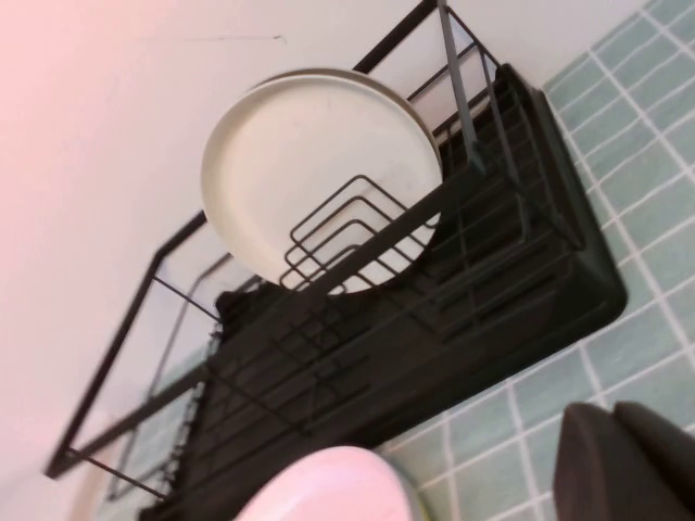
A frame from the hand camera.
| the spot at (502, 314) depth (from camera) | 35.4 cm |
| range delta the plate located at (316, 163) minus the spot at (356, 473) | 12.5 cm |
| est. distance the plate located at (316, 163) to the spot at (356, 473) | 23.6 cm |
| sensor-to-spot at (478, 436) distance | 33.6 cm |
| 3D dist the spot at (648, 291) to the spot at (502, 314) | 7.3 cm |
| range offset the spot at (261, 18) behind the spot at (592, 131) | 12.1 cm |
| direct distance the spot at (478, 436)–the spot at (592, 131) | 20.8 cm |
| est. distance the spot at (261, 18) to the spot at (244, 291) | 25.7 cm |
